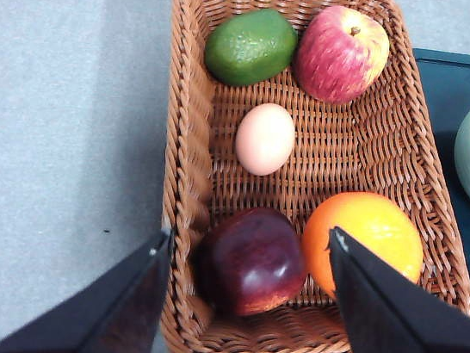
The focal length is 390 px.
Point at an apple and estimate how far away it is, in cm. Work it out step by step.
Position in the image: (342, 56)
Endpoints: (319, 99), (362, 14)
Span in the image = √((362 − 319)² + (99 − 14)²) = 95 px
Actual span ≈ 7.5 cm
Distance = focal length × actual span / span in the image = 390 × 7.5 / 95 = 30.8 cm
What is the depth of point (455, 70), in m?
0.42
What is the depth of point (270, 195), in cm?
30.6
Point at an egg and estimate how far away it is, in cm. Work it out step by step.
Position in the image: (265, 135)
Endpoints: (249, 171), (281, 106)
Span in the image = √((281 − 249)² + (171 − 106)²) = 72 px
Actual span ≈ 5.6 cm
Distance = focal length × actual span / span in the image = 390 × 5.6 / 72 = 30.3 cm
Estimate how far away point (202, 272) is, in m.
0.24
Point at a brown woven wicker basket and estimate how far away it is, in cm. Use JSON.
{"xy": [370, 144], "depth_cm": 33.2}
